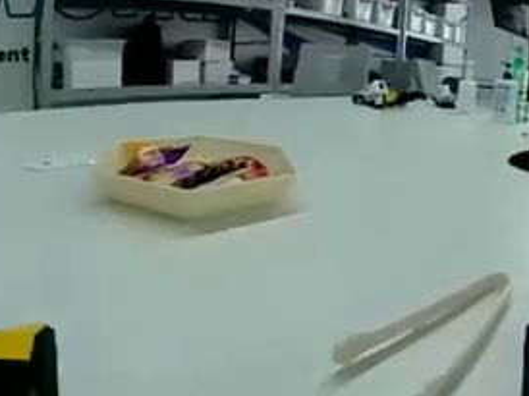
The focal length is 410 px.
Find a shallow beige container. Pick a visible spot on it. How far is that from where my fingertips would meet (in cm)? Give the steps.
Where the fingertips would meet: at (281, 309), depth ~ 12.4 cm
Shallow beige container: at (211, 199), depth ~ 32.4 cm
Ahead = object depth - fingertip depth = 32.4 - 12.4 = 20.0 cm
Right of the fingertips ~ -6.1 cm
Down from the fingertips ~ -1.2 cm
Straight-line distance = sqrt(ahead**2 + right**2 + down**2) = sqrt(20.0**2 + (-6.1)**2 + (-1.2)**2) = 20.9 cm
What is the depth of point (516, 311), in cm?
21.0
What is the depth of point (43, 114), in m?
0.84
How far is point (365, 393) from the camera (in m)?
0.15
